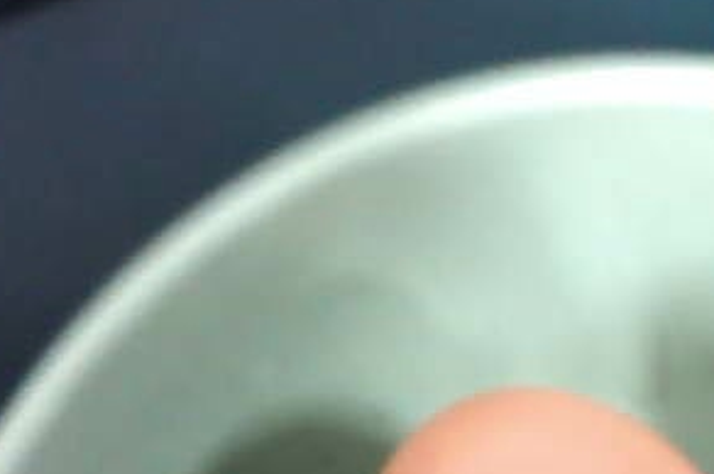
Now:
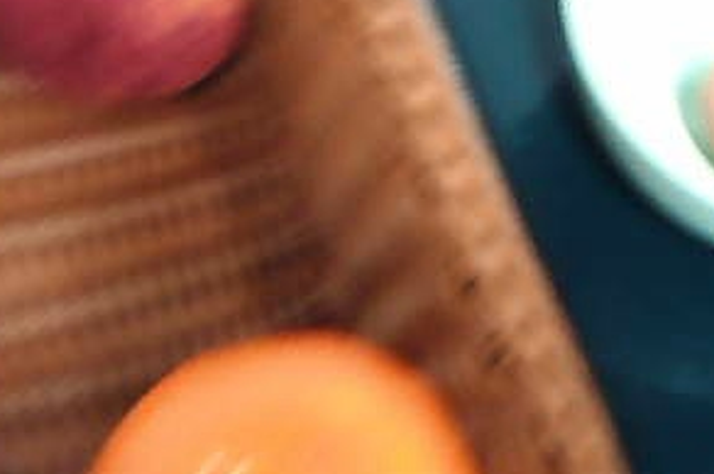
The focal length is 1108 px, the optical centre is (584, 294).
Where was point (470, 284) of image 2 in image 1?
out of view
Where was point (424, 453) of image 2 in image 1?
out of view
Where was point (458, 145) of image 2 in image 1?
out of view
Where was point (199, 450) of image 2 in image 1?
out of view
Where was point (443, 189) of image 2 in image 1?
out of view
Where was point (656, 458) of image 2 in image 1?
out of view
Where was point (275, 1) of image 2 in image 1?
out of view
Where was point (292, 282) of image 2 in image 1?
out of view
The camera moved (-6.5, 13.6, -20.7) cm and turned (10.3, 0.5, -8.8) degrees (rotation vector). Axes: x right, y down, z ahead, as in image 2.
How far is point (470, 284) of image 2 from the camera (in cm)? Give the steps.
In image 1: out of view, so can't triangulate
Depth by eye ~ 24.3 cm
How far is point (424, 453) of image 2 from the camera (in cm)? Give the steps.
In image 1: out of view, so can't triangulate
Depth by eye ~ 21.7 cm
